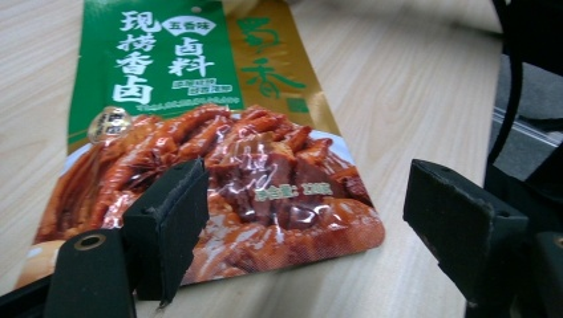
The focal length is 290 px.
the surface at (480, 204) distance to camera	0.067m
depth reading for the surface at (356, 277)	0.142m
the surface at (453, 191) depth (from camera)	0.075m
